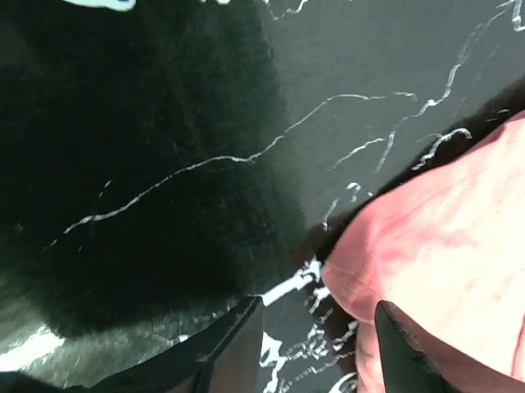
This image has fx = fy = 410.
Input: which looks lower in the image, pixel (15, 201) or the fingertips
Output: the fingertips
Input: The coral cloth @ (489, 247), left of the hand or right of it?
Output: right
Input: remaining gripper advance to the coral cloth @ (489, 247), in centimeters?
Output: 9.2
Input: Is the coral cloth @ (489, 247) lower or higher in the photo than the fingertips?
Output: higher
